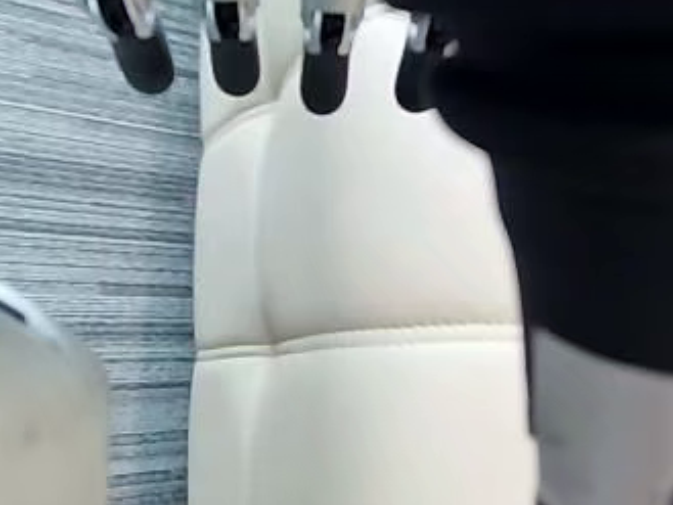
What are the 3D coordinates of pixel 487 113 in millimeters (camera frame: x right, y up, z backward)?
(15, 14, -60)

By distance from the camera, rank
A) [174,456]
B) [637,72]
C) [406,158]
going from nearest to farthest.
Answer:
[637,72], [406,158], [174,456]

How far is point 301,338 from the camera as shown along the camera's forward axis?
35.1 cm

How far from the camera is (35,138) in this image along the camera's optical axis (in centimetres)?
56.0

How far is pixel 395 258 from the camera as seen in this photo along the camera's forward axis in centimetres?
31.6

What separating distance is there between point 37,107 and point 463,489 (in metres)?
0.497

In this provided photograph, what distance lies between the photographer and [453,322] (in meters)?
0.309

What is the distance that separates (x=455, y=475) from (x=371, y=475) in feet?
0.128

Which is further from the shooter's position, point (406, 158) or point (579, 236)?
point (406, 158)

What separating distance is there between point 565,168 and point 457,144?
27.4cm

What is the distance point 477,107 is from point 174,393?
594 millimetres

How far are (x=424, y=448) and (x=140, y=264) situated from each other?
389 mm

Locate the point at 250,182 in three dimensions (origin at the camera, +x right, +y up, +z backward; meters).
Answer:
(-0.062, 0.050, -0.434)

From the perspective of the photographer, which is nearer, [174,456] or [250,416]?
[250,416]

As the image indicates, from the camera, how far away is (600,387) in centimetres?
6.7

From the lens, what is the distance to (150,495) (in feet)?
1.918

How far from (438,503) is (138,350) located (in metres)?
0.381

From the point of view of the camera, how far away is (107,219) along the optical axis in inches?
23.12

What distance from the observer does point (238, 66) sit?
0.172 m

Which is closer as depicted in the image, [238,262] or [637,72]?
[637,72]

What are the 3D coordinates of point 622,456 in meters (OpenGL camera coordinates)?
(0.031, -0.022, -0.070)

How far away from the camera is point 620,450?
7.0 cm

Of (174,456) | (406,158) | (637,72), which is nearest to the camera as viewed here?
(637,72)
